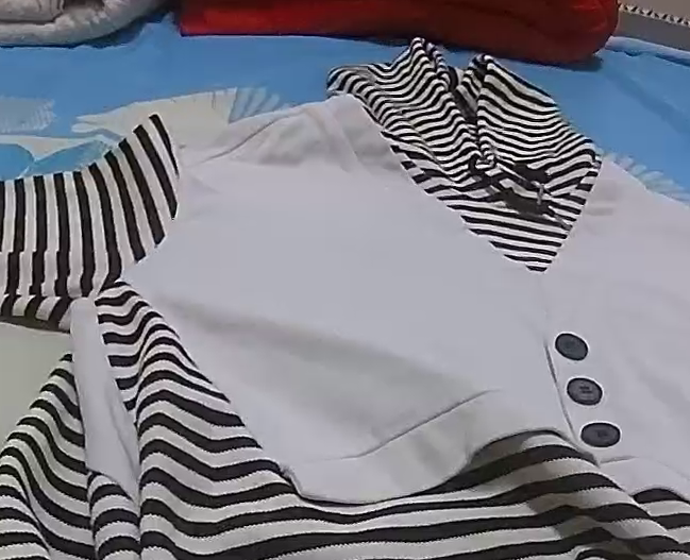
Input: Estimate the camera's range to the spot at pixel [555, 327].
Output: About 46.6 cm.
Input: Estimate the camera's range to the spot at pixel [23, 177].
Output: About 59.1 cm.
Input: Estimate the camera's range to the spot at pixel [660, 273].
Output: About 54.3 cm.
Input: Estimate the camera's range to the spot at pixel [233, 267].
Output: About 47.8 cm.
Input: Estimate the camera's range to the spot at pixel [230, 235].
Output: About 51.3 cm.
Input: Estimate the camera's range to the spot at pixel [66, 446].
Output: About 33.9 cm.
